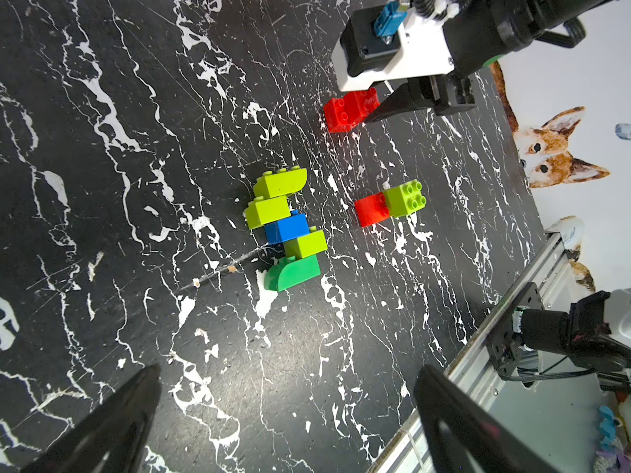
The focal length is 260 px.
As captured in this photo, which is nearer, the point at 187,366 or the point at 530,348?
the point at 187,366

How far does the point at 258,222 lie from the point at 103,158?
0.424ft

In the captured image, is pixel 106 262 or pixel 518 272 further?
pixel 518 272

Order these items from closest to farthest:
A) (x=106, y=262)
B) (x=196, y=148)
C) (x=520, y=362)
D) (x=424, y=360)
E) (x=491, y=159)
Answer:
(x=106, y=262) < (x=196, y=148) < (x=424, y=360) < (x=520, y=362) < (x=491, y=159)

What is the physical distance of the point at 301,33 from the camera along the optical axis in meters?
0.313

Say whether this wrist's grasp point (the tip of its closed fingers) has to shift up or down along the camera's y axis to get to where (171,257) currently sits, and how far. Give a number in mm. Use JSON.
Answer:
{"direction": "up", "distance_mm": 33}

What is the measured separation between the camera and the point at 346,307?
0.305 metres

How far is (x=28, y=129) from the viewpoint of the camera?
167 mm

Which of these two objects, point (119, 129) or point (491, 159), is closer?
point (119, 129)

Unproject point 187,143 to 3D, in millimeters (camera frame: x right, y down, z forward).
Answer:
(-116, -78, 227)

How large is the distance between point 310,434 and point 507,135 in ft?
2.091

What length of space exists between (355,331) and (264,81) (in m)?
0.277

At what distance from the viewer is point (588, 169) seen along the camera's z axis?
0.600 m

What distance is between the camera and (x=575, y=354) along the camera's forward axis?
16.23 inches

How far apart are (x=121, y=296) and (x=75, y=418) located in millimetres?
79

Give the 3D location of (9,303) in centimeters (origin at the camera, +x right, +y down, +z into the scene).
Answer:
(-20.0, 4.1, 15.3)

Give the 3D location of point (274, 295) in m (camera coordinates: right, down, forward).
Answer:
(-0.041, 0.054, 0.257)

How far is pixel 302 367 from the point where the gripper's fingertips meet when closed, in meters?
0.186

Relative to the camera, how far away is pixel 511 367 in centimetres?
46.4

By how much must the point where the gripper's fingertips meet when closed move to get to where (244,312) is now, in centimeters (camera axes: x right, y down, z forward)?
(-5.7, 1.7, 14.3)

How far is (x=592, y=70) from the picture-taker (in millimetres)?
543

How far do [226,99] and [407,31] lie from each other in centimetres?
16.4

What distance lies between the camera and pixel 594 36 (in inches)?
20.63

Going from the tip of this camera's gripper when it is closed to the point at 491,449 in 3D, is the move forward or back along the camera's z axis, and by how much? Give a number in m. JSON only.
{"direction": "back", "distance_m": 0.024}

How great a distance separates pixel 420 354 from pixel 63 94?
447mm

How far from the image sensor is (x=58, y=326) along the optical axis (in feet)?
0.545

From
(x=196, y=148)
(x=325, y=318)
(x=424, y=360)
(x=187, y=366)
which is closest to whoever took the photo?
(x=187, y=366)
